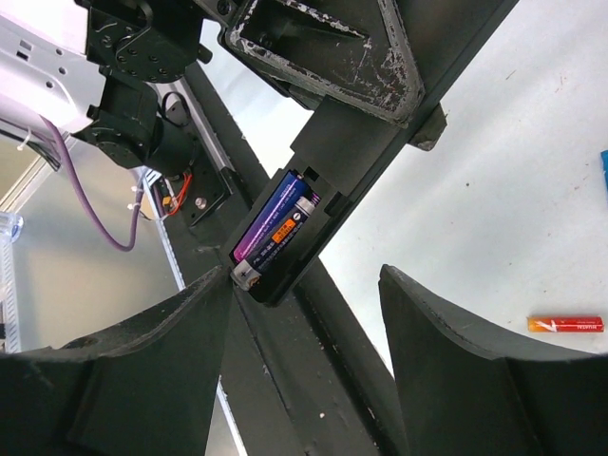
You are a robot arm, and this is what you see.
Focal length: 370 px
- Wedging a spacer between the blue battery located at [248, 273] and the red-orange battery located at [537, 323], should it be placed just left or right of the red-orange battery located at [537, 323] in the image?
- left
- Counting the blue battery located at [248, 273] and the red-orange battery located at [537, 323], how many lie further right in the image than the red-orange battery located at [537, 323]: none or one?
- none
